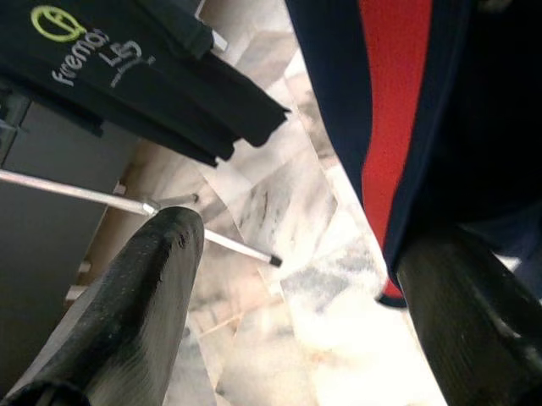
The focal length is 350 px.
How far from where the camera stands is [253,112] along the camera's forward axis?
796mm

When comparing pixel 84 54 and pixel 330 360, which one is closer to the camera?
pixel 84 54

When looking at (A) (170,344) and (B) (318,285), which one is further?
(B) (318,285)

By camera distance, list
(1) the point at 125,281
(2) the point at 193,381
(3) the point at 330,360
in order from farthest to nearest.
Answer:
(2) the point at 193,381 → (3) the point at 330,360 → (1) the point at 125,281

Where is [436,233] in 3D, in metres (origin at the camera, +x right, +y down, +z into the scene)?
(0.037, 0.007, 0.078)

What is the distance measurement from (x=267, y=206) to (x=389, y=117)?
90.2 cm

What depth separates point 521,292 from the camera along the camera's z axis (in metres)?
0.060

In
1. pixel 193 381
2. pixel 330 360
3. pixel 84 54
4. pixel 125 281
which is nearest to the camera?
pixel 125 281

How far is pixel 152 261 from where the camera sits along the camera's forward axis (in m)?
0.067

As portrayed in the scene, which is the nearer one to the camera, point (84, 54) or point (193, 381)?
point (84, 54)

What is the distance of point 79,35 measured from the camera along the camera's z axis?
1.883ft

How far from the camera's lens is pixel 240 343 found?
36.15 inches

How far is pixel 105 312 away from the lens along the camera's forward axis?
0.056 metres

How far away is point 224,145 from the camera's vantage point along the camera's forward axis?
906mm

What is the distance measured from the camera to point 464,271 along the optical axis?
67mm

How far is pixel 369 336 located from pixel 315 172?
16.51 inches

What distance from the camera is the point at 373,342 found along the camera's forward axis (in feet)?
2.429

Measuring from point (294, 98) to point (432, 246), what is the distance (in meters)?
0.989

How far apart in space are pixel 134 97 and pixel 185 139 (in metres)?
0.185

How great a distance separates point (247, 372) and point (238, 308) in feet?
0.537

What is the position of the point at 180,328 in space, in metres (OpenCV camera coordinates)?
(-0.021, 0.029, 0.079)

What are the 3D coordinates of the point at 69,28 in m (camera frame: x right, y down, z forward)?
(-0.336, -0.291, 0.561)

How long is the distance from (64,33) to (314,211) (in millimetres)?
633
